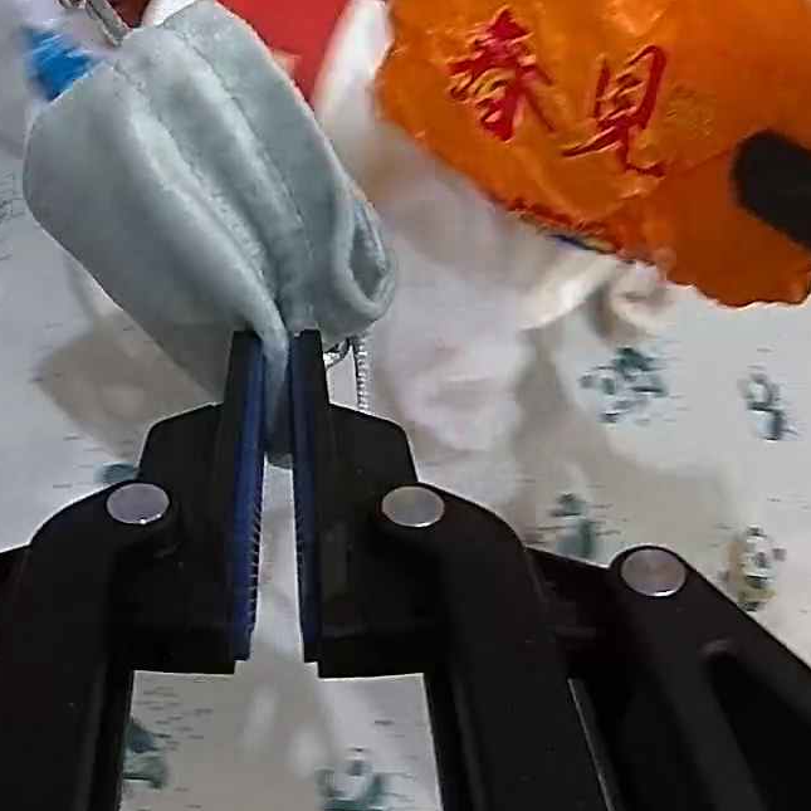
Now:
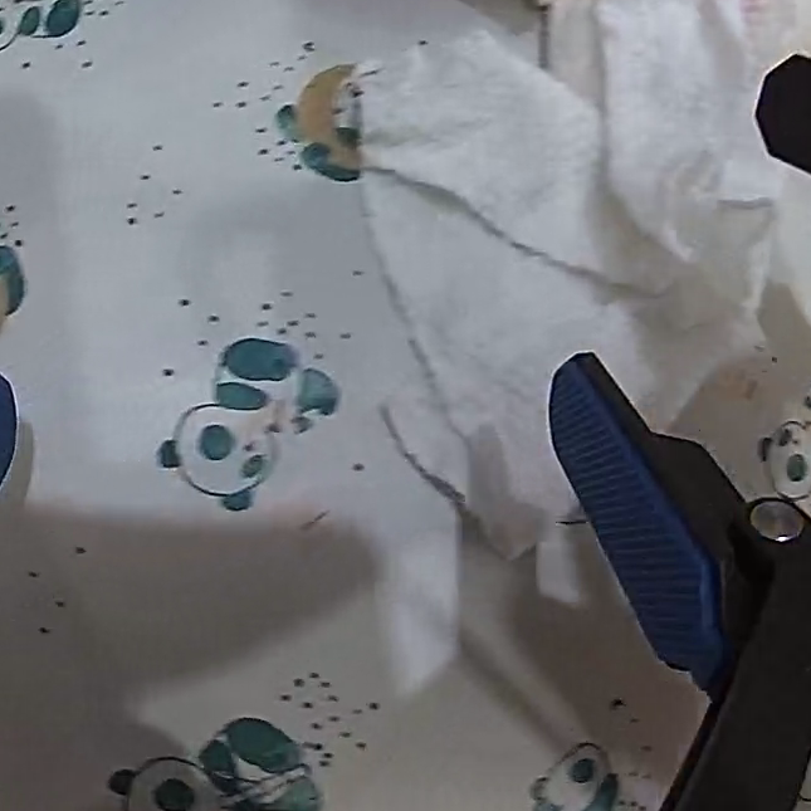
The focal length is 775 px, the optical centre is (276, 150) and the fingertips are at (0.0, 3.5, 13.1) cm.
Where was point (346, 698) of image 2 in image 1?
[184, 705]
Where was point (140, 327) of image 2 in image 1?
[42, 455]
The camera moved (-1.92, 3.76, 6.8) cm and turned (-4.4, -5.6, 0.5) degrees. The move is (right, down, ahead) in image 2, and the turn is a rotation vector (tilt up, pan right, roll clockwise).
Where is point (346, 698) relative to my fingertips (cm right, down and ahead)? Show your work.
Match in image 1: (184, 705)
Lens distortion: too large to triangulate
Depth: about 11.4 cm
Right of the camera: about 1.3 cm
Down from the camera: about 9.9 cm
From the fingertips = (right, down, depth) - fingertips = (1.3, 9.9, 11.4) - (0.0, 3.5, 13.1) = (1.3, 6.4, -1.7) cm
Would closing now pinch that exact spot? no
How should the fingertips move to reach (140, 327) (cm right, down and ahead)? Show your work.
Match in image 1: (42, 455)
Lens distortion: too large to triangulate
Depth: about 15.1 cm
Right of the camera = (x - centre x) * depth / focal length = (140 - 276) * 15.1 / 775 = -2.6 cm
Down from the camera = (y - centre y) * depth / focal length = (327 - 150) * 15.1 / 775 = 3.4 cm
From the fingertips = (right, down, depth) - fingertips = (-2.6, 3.4, 15.1) - (0.0, 3.5, 13.1) = (-2.6, -0.1, 2.0) cm
Would closing now pinch that exact spot? no
